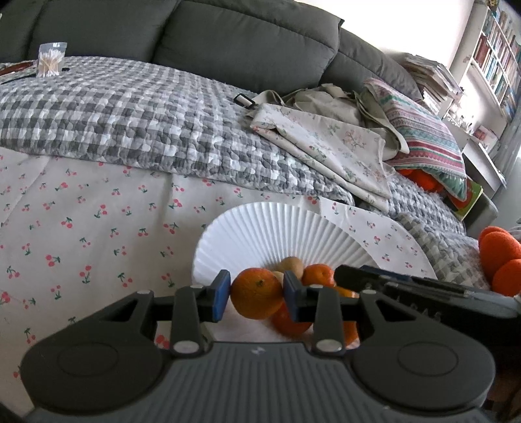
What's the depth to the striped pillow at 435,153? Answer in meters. Somewhere near 0.51 m.
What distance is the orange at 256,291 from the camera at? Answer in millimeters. About 134 mm.
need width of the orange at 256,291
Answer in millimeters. About 30 mm.
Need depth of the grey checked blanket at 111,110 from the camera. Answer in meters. The grey checked blanket at 111,110 sits about 0.28 m away.
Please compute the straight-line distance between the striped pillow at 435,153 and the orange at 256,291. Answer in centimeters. Somewhere around 65 cm.
